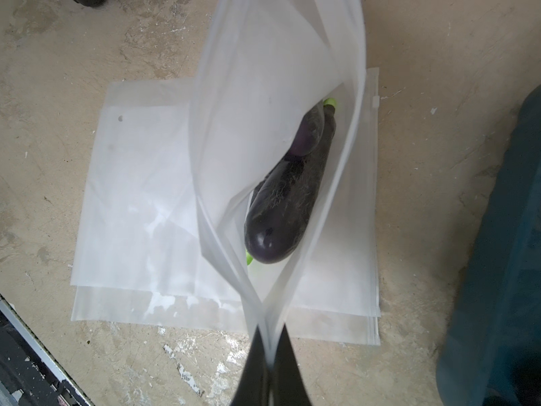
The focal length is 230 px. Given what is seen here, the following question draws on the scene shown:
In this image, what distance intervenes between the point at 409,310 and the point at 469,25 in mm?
310

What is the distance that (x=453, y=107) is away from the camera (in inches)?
10.11

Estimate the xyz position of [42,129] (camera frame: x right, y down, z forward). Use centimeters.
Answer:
(-31.6, -9.5, 31.1)

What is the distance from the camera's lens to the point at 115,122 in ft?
0.97

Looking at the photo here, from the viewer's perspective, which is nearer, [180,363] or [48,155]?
[180,363]

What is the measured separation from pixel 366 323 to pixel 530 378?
0.14m

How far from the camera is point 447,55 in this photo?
0.27 meters

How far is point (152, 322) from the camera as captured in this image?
260 millimetres

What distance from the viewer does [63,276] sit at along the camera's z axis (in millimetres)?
279

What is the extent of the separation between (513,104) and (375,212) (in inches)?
7.33

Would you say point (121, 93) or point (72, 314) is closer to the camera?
point (72, 314)

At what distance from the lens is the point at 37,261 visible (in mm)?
285

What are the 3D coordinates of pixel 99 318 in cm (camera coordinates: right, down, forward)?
(-20.0, 12.6, 26.4)

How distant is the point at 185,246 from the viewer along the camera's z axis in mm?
267

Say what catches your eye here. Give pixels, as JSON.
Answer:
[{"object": "frosted plastic zip-top bag", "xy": [242, 105]}]

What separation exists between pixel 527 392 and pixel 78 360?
0.45m

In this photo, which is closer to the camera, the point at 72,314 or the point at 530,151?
the point at 530,151

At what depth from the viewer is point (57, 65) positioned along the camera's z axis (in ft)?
1.06
